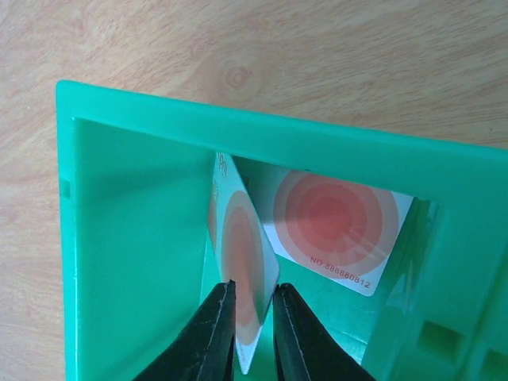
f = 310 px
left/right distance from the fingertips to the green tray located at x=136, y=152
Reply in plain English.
4.4cm left, approximately.
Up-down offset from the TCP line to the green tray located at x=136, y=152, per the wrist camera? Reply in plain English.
I'd say 3.3cm up.
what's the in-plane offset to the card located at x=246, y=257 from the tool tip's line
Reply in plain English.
Adjust 0.3cm left and 0.3cm up.
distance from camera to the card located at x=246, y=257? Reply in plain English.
Approximately 10.8cm.
